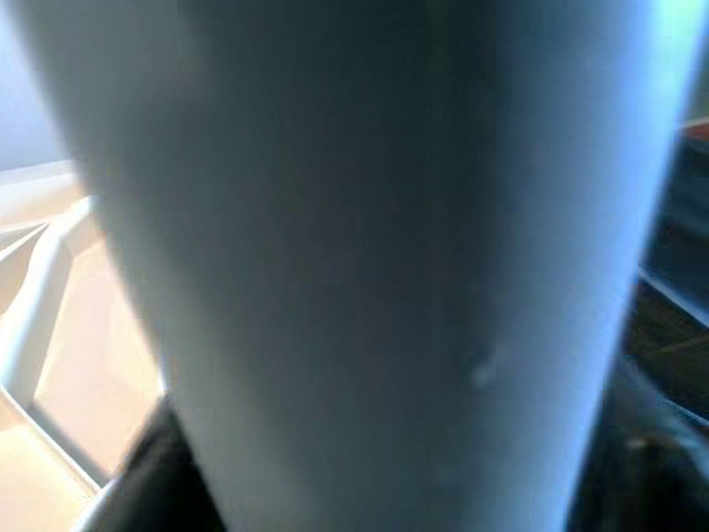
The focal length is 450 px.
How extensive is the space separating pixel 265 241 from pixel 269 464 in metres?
0.03

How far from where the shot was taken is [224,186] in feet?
0.16

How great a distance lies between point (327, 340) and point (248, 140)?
25mm

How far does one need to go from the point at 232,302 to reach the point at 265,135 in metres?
0.02

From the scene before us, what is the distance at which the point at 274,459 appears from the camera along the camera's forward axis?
6.1 centimetres

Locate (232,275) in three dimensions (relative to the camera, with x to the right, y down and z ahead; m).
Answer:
(-0.015, 0.002, 0.054)

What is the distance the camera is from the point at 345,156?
1.83 inches

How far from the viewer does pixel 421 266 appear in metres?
0.05

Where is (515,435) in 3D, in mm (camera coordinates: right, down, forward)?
(21, 22, 56)

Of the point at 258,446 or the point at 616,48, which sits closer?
the point at 616,48

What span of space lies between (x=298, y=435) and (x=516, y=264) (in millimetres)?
35

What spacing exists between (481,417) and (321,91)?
0.04 m

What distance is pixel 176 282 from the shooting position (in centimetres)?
5.5

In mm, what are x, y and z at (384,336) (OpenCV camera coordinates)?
(4, 9, 53)

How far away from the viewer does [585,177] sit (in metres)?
0.04

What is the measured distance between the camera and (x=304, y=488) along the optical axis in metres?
0.06

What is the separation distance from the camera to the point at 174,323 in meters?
0.06

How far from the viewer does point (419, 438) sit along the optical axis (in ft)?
0.18
